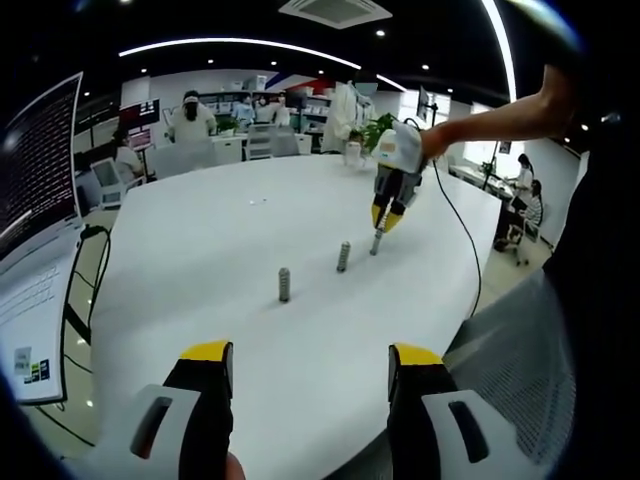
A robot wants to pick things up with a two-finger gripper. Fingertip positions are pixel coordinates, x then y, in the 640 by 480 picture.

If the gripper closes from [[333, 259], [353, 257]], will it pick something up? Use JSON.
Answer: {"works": true}

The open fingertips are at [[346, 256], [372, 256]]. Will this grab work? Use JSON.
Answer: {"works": false, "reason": "finger_hits_object"}

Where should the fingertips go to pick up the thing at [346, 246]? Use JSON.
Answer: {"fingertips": [[333, 259], [353, 257]]}

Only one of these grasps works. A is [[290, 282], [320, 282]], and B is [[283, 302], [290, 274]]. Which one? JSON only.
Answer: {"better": "B", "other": "finger_hits_object"}

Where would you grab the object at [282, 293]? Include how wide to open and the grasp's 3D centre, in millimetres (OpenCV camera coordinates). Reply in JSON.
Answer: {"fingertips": [[268, 286], [299, 287]], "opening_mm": 44, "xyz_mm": [-42, 54, 292]}

